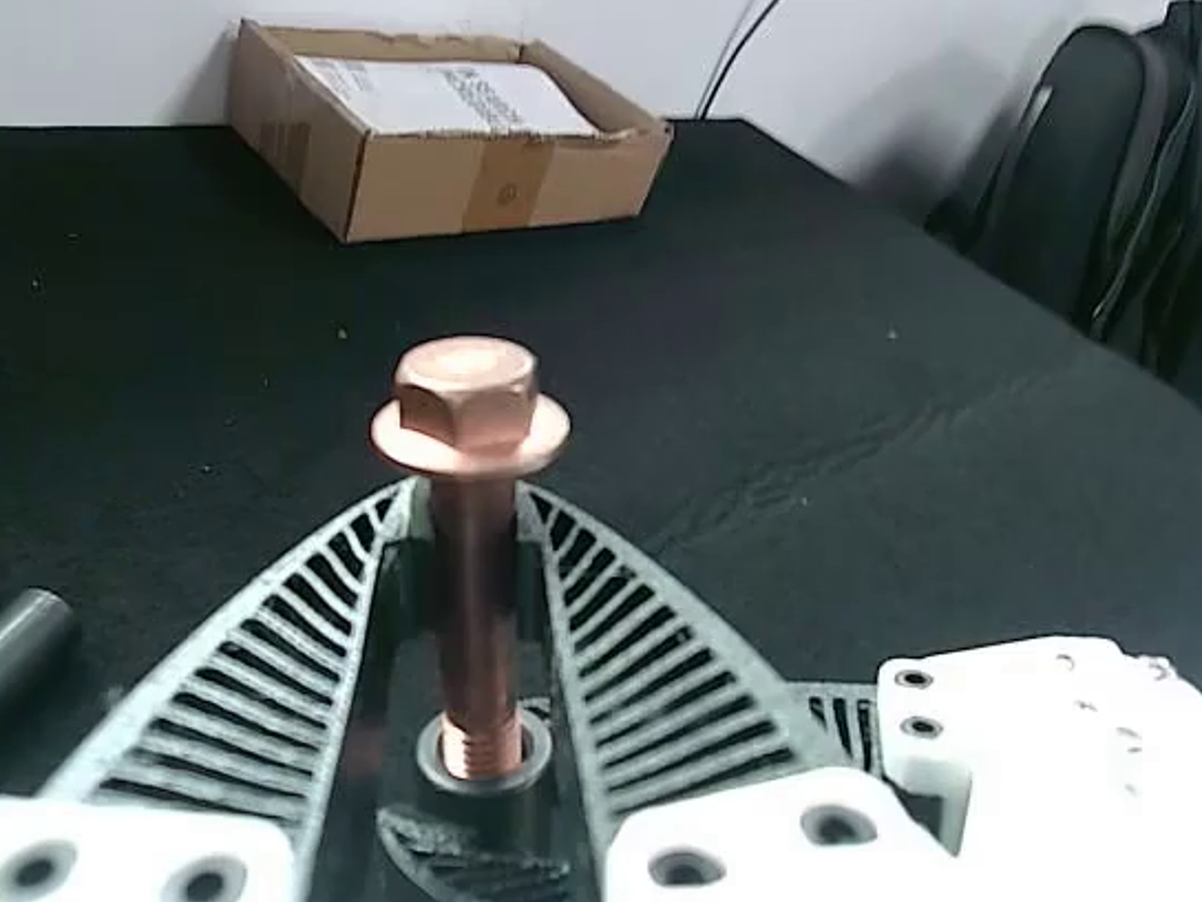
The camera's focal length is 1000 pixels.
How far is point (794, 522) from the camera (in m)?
0.458
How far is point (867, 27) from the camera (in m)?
0.931
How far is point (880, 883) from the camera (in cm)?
7.2
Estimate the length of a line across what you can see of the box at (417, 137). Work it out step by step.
True size ≈ 26.4 cm
Endpoints: (235, 126), (663, 154)
Size in the image = √((663 − 235)² + (154 − 126)²) = 429 px
